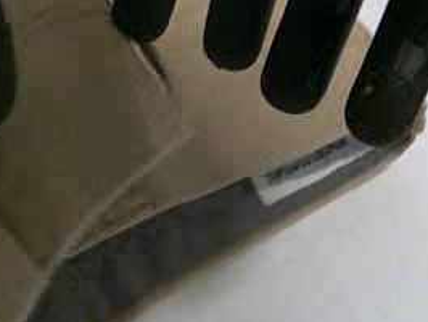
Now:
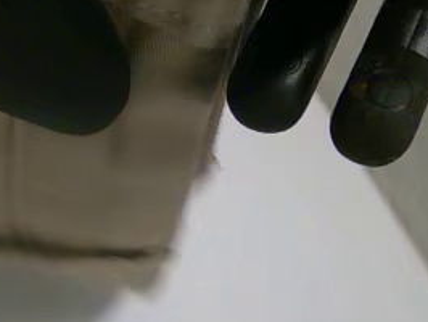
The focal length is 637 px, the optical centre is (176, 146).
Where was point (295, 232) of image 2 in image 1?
out of view
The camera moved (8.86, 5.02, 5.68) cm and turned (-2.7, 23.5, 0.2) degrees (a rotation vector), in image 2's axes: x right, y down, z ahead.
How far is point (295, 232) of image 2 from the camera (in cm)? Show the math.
Match in image 1: out of view, so can't triangulate
Depth by eye ≈ 43.4 cm
